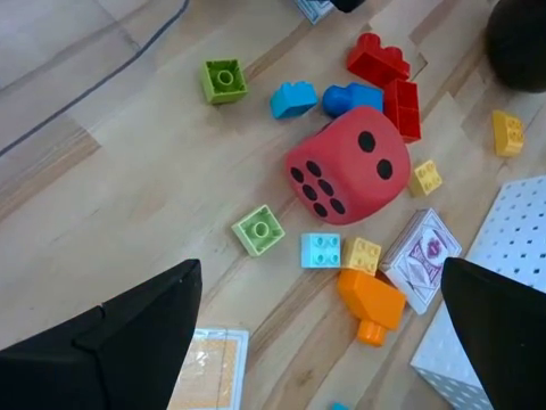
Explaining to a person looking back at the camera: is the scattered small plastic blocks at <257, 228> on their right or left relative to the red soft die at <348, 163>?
right
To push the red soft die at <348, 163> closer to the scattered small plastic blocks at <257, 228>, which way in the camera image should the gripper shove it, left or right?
left
